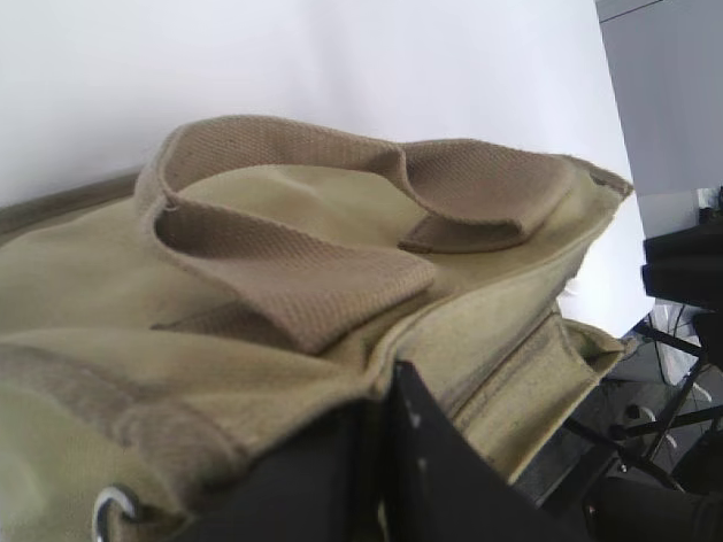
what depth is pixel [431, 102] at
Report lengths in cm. 43.7 cm
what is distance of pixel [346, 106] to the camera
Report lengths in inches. 15.1 in
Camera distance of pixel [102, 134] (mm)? 284 mm
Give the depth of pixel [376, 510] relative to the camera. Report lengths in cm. 10.0 cm
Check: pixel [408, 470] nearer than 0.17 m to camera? yes
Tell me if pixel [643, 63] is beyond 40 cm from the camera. yes
